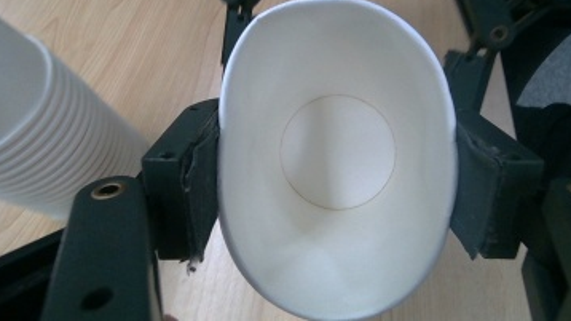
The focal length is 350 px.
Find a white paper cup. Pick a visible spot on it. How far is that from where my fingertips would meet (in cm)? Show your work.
Where the fingertips would meet: pixel (336, 149), depth ≈ 11.2 cm
White paper cup: pixel (338, 152), depth ≈ 11.9 cm
Ahead = object depth - fingertip depth = 11.9 - 11.2 = 0.7 cm
Right of the fingertips ≈ 0.2 cm
Down from the fingertips ≈ 0.2 cm
Straight-line distance = sqrt(ahead^2 + right^2 + down^2) = sqrt(0.7^2 + 0.2^2 + 0.2^2) = 0.8 cm
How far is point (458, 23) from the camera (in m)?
0.284
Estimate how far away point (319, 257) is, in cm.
9.7
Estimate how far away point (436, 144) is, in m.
0.094
